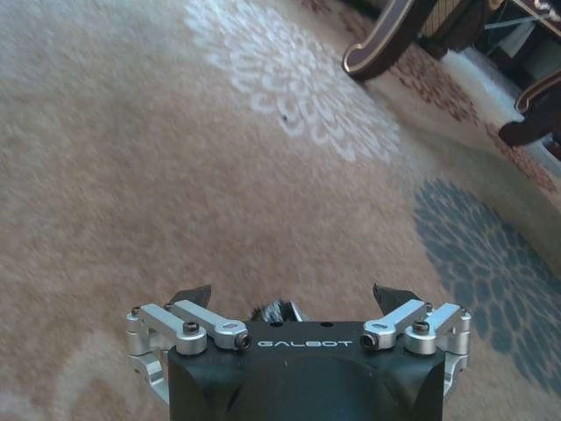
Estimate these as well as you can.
(1) whether the spot at pixel (x=392, y=267) is farther from the viewer than the spot at pixel (x=56, y=281)
Write 1 for yes and 0 for no.
Solution: 1
(2) Depth of the spot at pixel (x=231, y=170) from the viewer? Answer in cm. Round it.
Solution: 36 cm from the camera.
(3) Tell me the distance from the camera to the spot at pixel (x=77, y=34). Answer in cm. Round it.
Solution: About 37 cm.
(4) Tell me the distance between the spot at pixel (x=77, y=34) and the spot at pixel (x=535, y=222). Answer in cm. Round it.
Solution: Around 91 cm.
(5) What is the distance between the spot at pixel (x=56, y=281) and the spot at pixel (x=229, y=55), measured point to point? Answer in cm. Round it.
Solution: Roughly 42 cm in a straight line.
(6) What's the depth to the spot at pixel (x=535, y=222)? Answer in cm. Round it.
Solution: It's roughly 76 cm from the lens.
(7) Depth-wise, which is further back, the spot at pixel (x=229, y=55) or the spot at pixel (x=344, y=32)?
Solution: I'd go with the spot at pixel (x=344, y=32).
